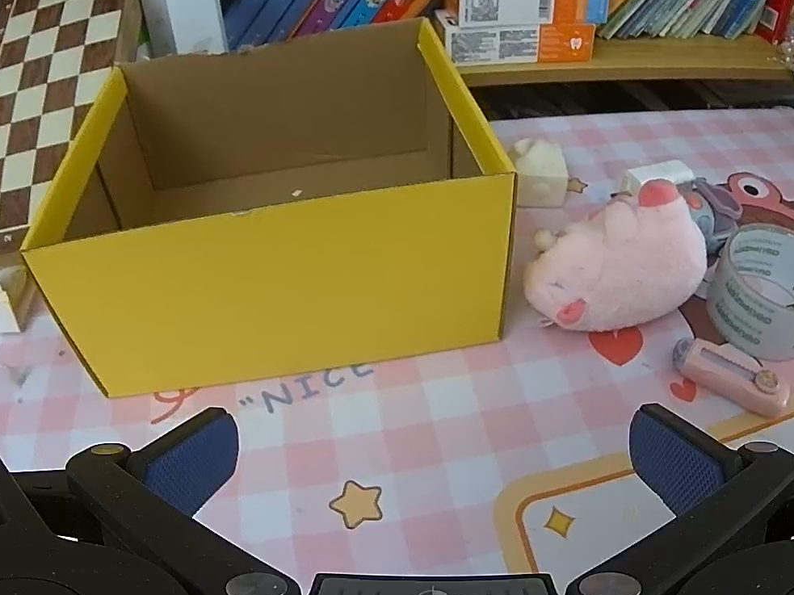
Input: I'd like the distance from the camera to the cream eraser block seen at (539,158). Use inches. Roughly is fine.
Output: about 17 inches
Input: Edge to edge, how wide is the pink plush toy, in inches? Roughly is fine.
Output: about 3 inches
Input: Find the distance between the yellow cardboard box and the camera. Use inches. Roughly is fine.
Output: about 10 inches
